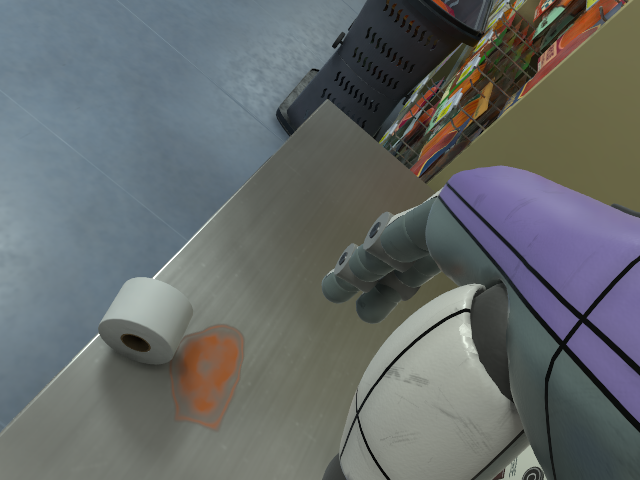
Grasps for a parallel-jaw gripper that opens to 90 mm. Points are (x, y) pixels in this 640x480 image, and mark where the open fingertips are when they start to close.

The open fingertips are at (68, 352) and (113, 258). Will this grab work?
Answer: No

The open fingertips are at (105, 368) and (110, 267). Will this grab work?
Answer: No

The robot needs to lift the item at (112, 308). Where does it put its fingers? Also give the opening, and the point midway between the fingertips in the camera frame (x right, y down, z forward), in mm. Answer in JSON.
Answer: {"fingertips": [[102, 301], [187, 345]], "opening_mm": 75, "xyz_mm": [-141, 68, 422]}

